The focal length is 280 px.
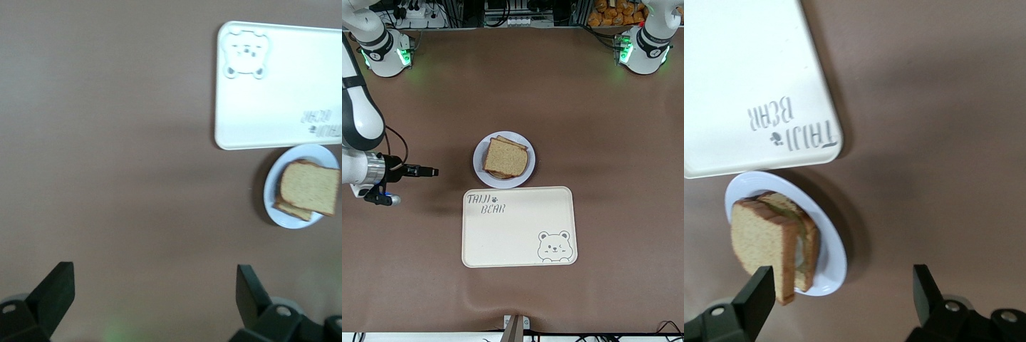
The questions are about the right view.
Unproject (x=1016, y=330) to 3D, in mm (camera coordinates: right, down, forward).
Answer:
(54, 54, 90)

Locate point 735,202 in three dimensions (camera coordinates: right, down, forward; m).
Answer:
(-0.172, 0.046, 0.401)

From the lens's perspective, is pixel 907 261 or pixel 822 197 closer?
pixel 907 261

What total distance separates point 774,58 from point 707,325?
283mm

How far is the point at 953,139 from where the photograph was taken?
25.7cm

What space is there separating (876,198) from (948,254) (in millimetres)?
106

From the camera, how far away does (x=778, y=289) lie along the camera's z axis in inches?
14.00

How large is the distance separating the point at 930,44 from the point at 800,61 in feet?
0.457

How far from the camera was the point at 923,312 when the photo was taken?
0.125 metres

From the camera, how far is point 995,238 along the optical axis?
0.280m

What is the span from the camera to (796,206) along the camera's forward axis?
0.372 m

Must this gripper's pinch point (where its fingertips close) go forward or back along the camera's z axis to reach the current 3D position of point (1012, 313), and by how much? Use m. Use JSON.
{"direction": "back", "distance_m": 0.067}

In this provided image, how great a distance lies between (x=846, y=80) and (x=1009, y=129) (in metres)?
0.160

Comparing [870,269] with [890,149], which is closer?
[890,149]

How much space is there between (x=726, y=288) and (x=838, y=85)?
24.74 inches

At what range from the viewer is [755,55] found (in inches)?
12.72

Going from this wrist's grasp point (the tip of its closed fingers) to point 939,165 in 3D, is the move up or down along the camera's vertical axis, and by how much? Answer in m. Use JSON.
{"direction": "up", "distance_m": 0.066}

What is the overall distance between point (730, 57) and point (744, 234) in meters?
0.237

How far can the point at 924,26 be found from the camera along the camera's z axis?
8.96 inches

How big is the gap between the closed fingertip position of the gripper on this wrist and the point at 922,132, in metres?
0.161

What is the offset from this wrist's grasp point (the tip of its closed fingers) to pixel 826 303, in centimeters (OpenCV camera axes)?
(-4.4, 17.7, 32.9)

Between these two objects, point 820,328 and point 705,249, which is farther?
point 705,249

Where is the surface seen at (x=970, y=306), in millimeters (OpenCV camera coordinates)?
(142, 166, 333)

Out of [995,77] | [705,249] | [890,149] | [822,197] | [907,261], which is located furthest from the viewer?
[705,249]

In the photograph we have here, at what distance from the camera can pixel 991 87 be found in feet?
0.733

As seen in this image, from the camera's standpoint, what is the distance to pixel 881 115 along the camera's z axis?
0.282 meters

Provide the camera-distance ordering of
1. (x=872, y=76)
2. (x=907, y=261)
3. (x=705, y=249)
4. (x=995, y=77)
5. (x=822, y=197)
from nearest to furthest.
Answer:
(x=995, y=77), (x=872, y=76), (x=907, y=261), (x=822, y=197), (x=705, y=249)
